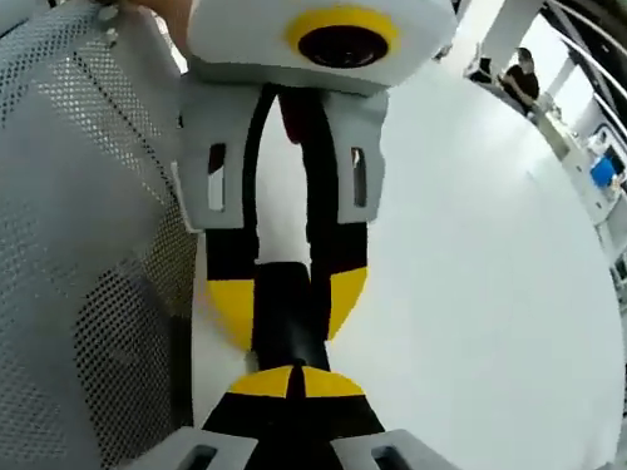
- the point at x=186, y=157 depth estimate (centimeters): 8.8
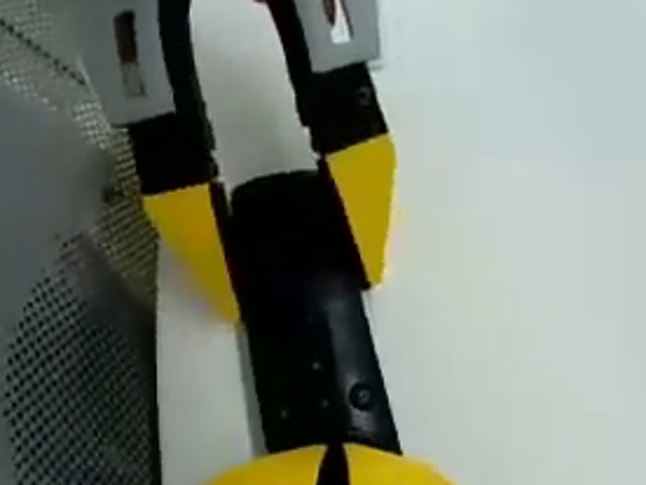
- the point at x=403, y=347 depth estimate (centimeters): 15.6
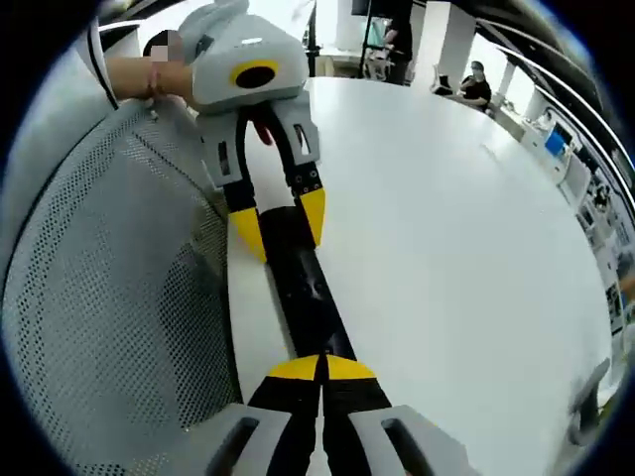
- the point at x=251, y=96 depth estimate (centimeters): 10.7
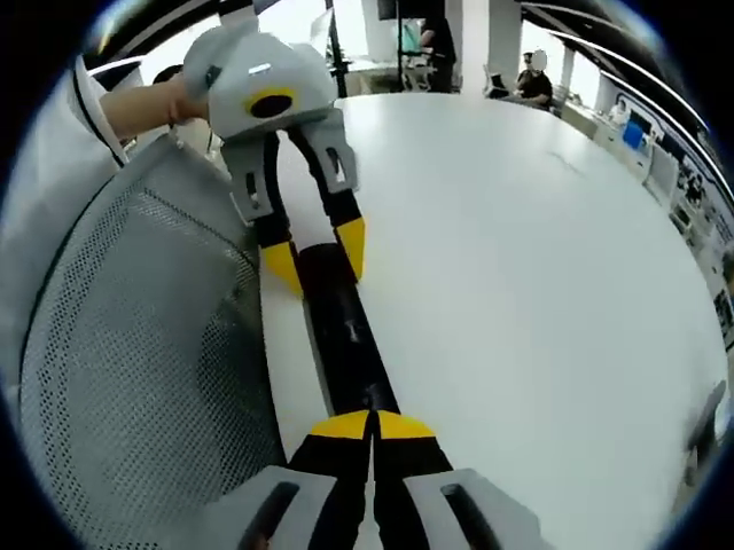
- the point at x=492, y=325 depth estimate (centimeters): 15.9
